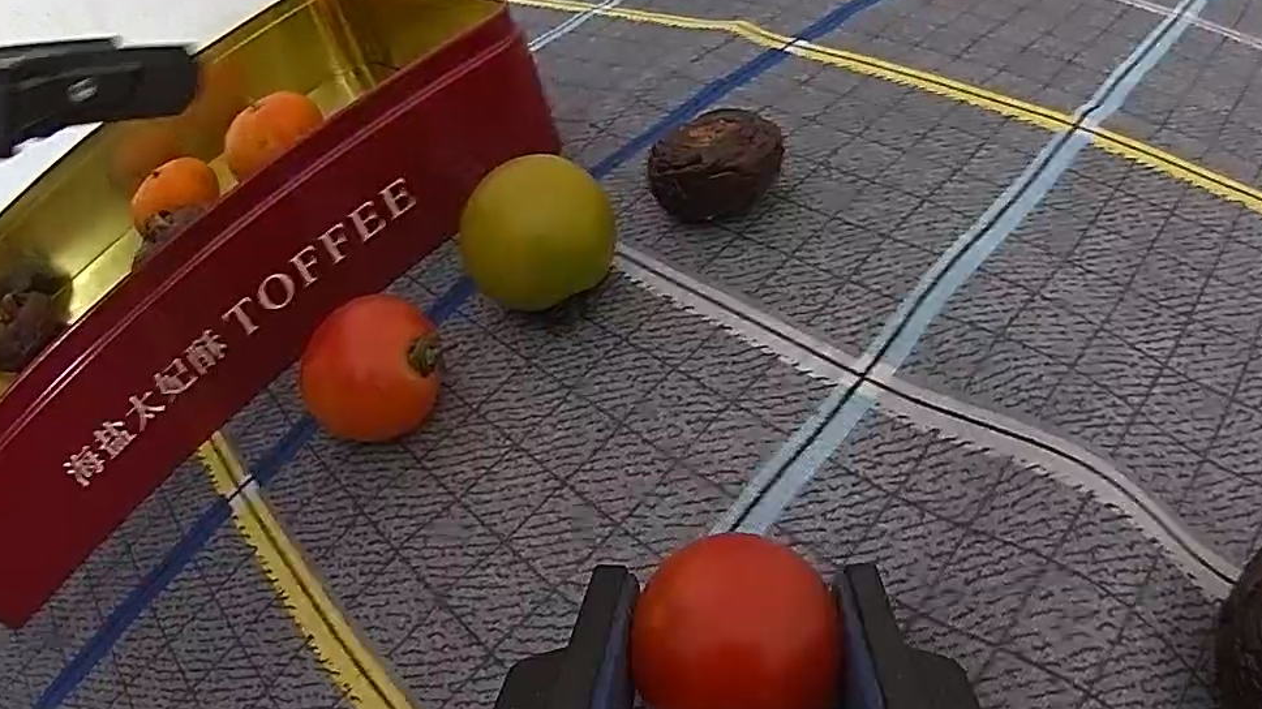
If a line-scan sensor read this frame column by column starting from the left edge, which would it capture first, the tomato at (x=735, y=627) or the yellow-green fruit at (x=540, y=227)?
the yellow-green fruit
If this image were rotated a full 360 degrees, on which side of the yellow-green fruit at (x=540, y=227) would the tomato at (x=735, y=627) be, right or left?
right
